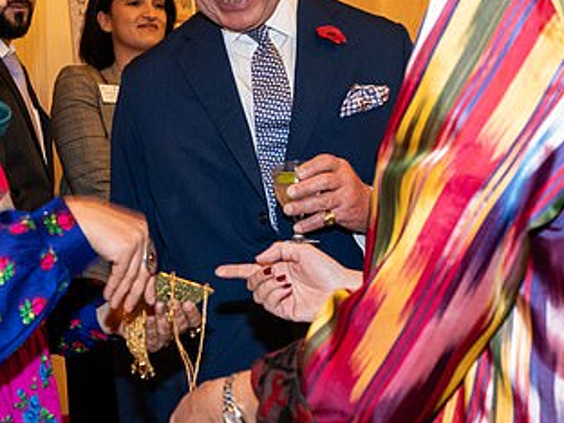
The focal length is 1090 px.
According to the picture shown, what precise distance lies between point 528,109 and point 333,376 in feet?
1.20

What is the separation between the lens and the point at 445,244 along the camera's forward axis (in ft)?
3.83

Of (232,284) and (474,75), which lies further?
(232,284)

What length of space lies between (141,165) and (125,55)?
190cm

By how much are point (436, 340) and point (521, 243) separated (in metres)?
0.14

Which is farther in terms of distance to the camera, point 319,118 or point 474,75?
point 319,118

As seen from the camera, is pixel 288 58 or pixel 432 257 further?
pixel 288 58

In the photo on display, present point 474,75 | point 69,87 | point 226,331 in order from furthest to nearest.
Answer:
point 69,87 > point 226,331 > point 474,75

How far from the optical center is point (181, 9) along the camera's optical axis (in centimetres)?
619

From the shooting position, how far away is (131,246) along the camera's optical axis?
1.68m

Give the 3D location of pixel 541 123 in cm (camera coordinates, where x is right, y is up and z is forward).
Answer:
(27, 9, 114)

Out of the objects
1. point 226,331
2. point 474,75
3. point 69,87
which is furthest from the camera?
point 69,87

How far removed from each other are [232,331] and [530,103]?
1.25 meters

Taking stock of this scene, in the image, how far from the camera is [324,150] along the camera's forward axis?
2315mm

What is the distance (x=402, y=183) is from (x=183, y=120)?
1.21 metres

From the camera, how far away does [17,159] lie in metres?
3.28

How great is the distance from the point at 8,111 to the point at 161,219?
0.52 m

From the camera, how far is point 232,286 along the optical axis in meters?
2.31

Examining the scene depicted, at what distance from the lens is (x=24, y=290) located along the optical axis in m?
1.57

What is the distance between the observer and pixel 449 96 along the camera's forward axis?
118 cm

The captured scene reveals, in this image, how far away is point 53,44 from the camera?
517 cm

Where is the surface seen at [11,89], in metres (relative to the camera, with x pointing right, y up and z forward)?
(-0.87, 0.39, 3.46)

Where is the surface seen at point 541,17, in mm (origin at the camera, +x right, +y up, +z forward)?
(272, 204, 1151)
